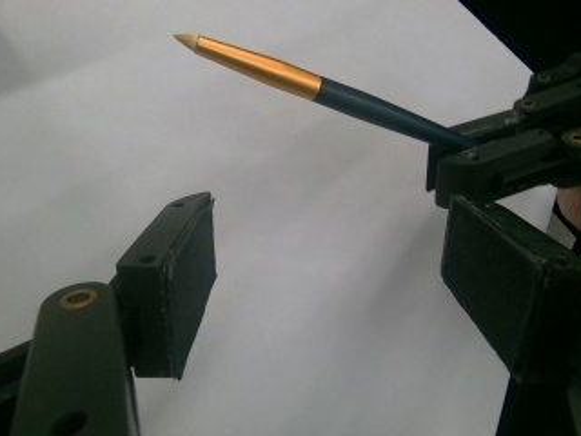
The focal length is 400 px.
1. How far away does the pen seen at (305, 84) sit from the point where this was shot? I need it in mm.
108 millimetres.
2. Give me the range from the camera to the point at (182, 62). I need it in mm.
221 millimetres.
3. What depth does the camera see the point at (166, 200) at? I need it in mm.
181 millimetres.
